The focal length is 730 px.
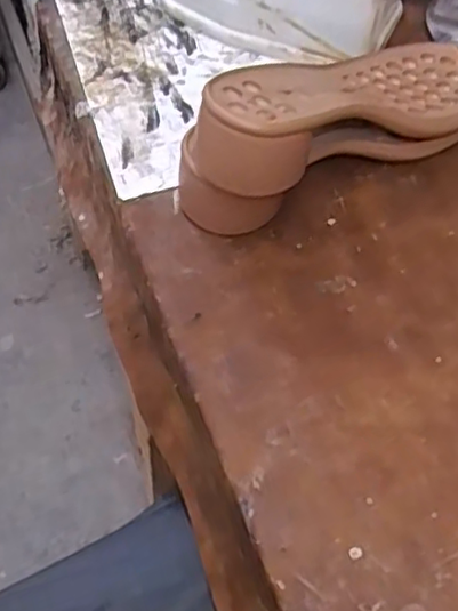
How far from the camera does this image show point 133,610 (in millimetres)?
455

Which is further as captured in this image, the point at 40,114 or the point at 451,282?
the point at 40,114

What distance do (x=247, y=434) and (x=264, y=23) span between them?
33.4cm

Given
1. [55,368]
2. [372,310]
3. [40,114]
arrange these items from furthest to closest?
[55,368] → [40,114] → [372,310]

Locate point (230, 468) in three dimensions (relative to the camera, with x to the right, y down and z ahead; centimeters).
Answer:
(0.0, 8.5, 39.6)

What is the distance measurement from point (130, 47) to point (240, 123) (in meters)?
0.236

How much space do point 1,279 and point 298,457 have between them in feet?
3.367

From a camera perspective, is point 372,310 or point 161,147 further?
point 161,147

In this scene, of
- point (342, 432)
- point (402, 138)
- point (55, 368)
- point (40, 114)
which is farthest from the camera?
point (55, 368)

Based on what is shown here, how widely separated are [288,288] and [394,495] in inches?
5.42

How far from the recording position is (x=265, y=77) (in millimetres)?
447

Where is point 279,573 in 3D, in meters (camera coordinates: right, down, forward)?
(0.024, 0.128, 0.367)

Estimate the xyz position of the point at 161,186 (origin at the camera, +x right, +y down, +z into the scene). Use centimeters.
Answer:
(-4.7, -8.3, 50.4)

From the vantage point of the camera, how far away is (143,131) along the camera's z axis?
0.536m

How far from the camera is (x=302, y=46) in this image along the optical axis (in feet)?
1.880

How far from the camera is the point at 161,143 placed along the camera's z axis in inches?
20.77

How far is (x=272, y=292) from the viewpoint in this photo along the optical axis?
457mm

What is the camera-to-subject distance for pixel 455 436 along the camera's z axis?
1.338 feet

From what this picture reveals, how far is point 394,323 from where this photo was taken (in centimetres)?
44.8

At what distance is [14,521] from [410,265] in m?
0.797

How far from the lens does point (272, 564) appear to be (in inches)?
14.53

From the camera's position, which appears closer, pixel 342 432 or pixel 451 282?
pixel 342 432

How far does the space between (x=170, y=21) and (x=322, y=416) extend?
0.372 m
